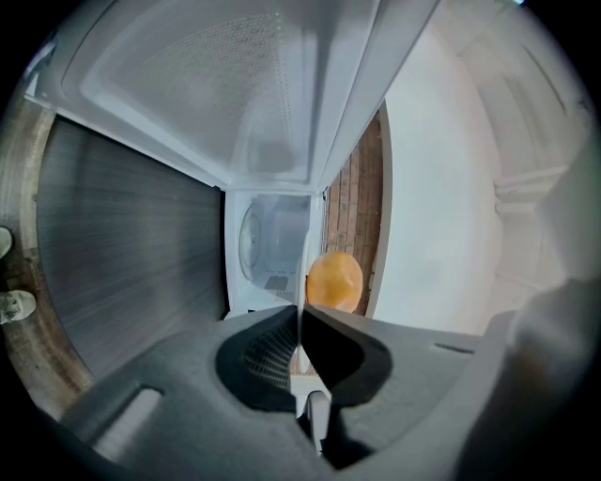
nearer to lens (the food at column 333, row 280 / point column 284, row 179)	the food at column 333, row 280
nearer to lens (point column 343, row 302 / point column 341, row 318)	point column 341, row 318
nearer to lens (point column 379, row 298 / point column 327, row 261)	point column 327, row 261
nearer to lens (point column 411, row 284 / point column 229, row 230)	point column 229, row 230
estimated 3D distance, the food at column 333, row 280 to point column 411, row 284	917 millimeters
